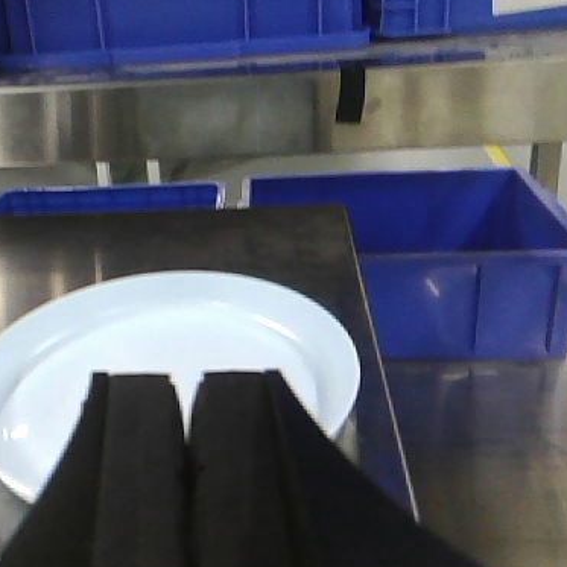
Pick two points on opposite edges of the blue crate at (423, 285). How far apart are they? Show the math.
Real size ~ 29.7 cm
Edges: (423, 172), (423, 357)
Size in the image = 357 - 172 = 185 px
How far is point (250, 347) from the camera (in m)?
0.397
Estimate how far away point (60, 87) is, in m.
0.558
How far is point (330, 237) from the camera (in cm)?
52.1
